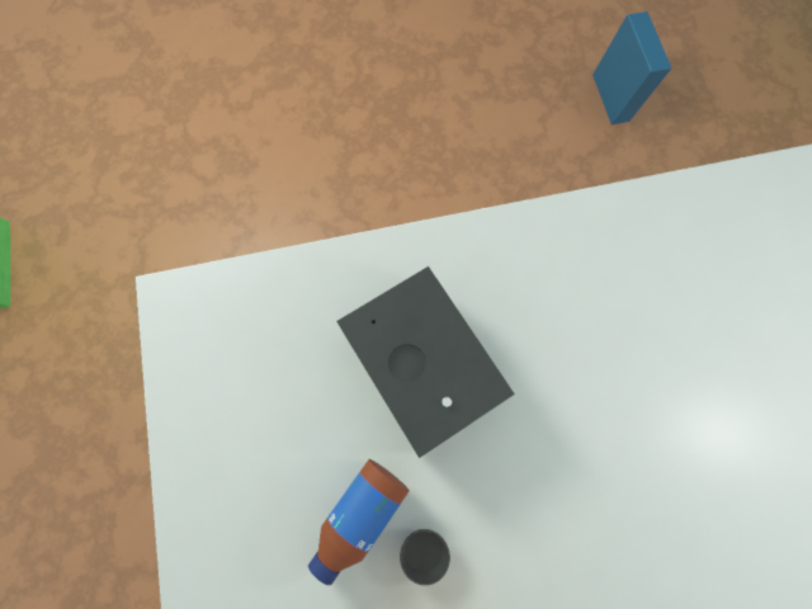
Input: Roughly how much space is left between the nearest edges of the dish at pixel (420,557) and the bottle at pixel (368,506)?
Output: Around 0.024 m.
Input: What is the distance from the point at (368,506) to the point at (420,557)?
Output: Around 0.091 m.
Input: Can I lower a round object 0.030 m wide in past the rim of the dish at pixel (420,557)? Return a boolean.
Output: True
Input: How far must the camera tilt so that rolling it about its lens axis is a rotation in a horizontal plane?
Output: Around 14 deg.
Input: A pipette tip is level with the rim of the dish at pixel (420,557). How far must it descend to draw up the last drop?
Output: Around 0.017 m.
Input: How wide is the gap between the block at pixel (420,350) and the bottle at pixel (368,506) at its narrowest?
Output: Around 0.033 m.
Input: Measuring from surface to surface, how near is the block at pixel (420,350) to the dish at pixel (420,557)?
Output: Around 0.073 m.
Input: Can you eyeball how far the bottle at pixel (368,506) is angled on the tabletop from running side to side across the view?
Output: Around 54 deg.
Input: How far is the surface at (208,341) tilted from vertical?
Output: Around 90 deg.
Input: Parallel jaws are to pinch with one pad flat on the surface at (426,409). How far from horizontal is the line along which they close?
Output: Around 90 deg.
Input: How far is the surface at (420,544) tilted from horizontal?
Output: Around 0 deg.
